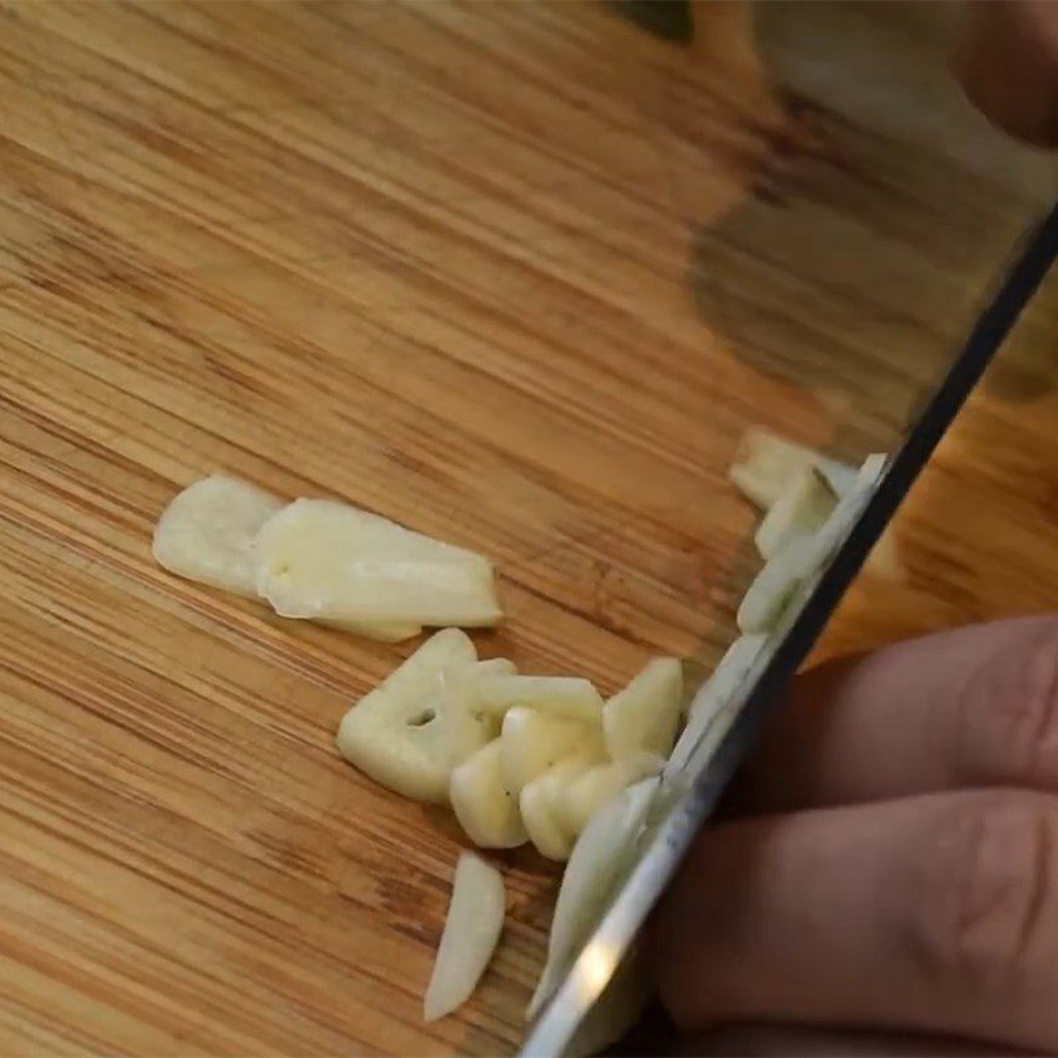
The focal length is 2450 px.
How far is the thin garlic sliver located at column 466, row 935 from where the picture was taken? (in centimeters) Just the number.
23.6

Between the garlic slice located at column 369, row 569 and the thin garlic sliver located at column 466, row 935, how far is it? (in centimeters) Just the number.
3.8

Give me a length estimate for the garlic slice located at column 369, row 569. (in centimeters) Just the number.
2.5

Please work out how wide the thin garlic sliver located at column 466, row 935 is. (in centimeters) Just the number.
0.5

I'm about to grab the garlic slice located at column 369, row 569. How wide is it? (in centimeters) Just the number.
1.1

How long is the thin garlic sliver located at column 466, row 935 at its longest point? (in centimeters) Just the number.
1.5

